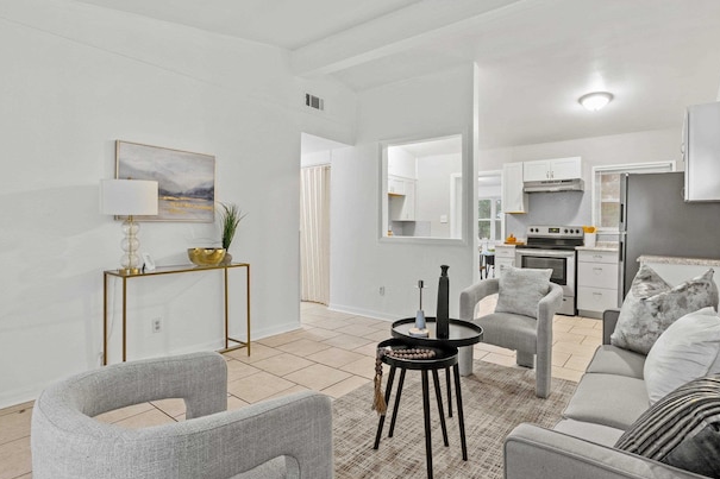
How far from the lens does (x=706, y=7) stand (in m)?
3.09

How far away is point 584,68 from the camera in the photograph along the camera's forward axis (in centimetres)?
412

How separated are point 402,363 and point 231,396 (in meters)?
1.54

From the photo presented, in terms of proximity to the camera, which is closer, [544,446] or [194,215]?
[544,446]

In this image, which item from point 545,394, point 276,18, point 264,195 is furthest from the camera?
point 264,195

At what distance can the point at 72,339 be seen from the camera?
2999mm

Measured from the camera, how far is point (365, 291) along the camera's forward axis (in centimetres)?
524

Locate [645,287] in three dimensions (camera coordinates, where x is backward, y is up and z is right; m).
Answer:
(-2.26, -0.26, 1.57)

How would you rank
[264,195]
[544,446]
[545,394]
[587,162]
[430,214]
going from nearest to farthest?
[544,446] < [545,394] < [264,195] < [587,162] < [430,214]

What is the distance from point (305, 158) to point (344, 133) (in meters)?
1.22

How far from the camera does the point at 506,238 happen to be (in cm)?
663

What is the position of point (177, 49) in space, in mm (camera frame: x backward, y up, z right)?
(-3513, 1625, -1552)

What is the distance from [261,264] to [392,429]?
245 centimetres

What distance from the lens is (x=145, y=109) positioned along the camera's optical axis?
3.35 meters

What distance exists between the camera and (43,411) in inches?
38.5

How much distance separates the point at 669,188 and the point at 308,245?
444 centimetres

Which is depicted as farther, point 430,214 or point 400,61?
point 430,214

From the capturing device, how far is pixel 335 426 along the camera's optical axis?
2.40m

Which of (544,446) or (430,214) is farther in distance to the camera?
(430,214)

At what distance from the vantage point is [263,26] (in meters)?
3.67

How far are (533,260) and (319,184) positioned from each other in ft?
10.5

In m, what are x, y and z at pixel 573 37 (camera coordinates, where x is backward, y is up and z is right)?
(-3.57, 1.77, 1.87)

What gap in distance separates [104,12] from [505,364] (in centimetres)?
418
